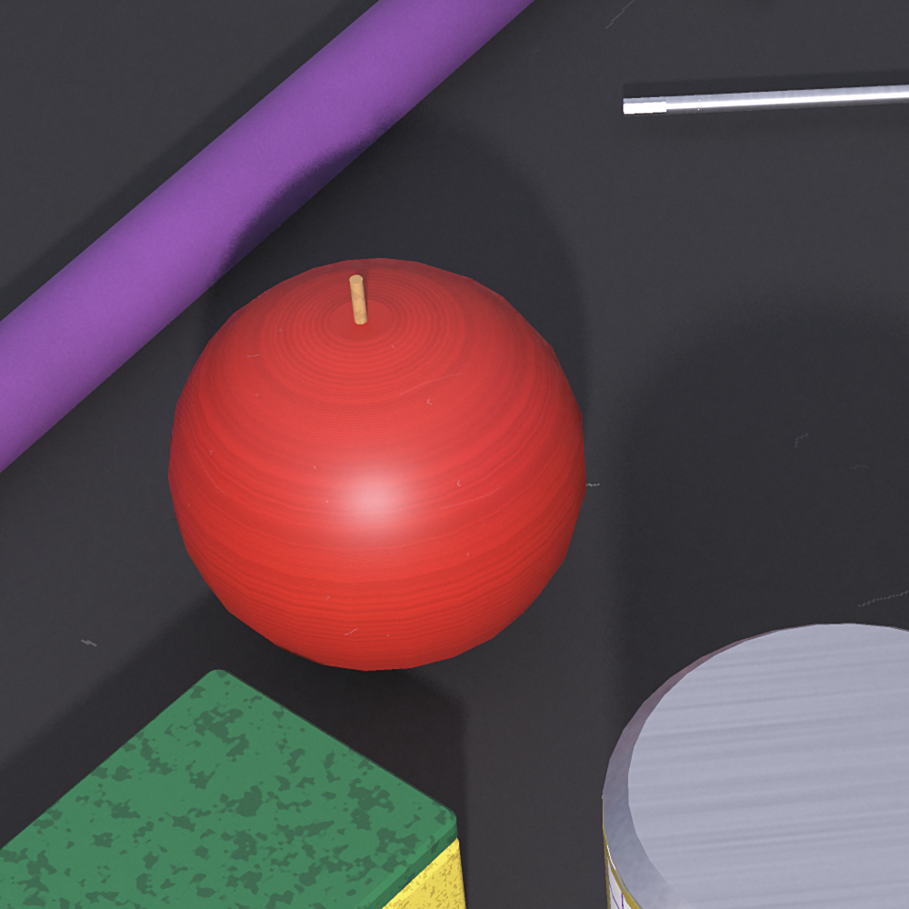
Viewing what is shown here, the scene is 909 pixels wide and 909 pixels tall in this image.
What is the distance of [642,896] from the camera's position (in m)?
0.507

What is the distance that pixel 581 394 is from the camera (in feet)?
2.443

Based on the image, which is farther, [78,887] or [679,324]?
[679,324]

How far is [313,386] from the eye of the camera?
64.3 cm

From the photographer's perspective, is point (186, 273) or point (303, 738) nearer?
point (303, 738)

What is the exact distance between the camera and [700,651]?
68.7 centimetres

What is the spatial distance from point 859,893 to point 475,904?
15.6 centimetres

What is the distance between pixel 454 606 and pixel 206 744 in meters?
0.055

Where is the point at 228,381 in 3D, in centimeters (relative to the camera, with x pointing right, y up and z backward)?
(-4.3, 1.4, -65.3)

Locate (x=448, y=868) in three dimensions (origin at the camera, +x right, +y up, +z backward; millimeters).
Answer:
(-1, -75, -620)

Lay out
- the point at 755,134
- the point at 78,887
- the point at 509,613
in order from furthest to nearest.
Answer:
the point at 755,134 > the point at 509,613 > the point at 78,887

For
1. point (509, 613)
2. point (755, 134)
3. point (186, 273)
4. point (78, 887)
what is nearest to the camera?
point (78, 887)

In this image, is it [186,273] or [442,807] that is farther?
[186,273]

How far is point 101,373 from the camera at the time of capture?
74.4 centimetres

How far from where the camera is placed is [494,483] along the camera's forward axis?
64.4cm

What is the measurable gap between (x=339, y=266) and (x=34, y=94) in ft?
0.625

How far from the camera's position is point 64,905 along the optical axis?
1.991ft

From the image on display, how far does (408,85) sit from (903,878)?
34.5 centimetres

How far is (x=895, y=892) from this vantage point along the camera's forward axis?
0.500 m

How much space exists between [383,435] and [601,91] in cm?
20.8

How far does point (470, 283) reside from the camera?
0.671 m

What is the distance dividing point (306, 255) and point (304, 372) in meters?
0.143

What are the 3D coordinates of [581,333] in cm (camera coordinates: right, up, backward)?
(2.8, 2.7, -75.9)
